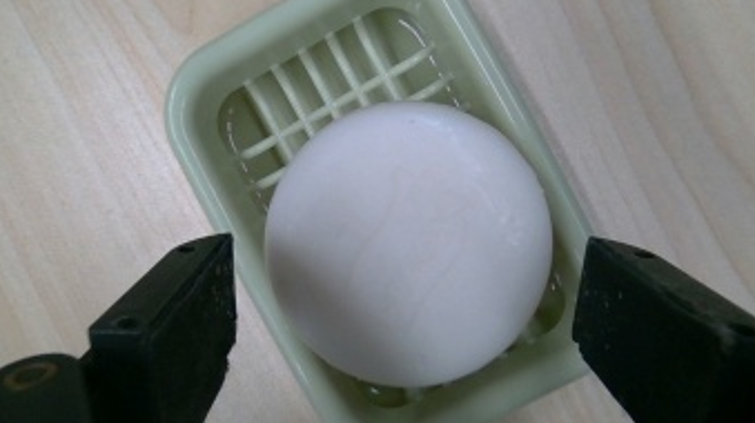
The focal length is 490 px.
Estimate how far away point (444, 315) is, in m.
0.11
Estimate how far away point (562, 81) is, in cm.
15.1
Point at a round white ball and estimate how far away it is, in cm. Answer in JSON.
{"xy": [408, 237], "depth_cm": 10.5}
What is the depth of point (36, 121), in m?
0.16
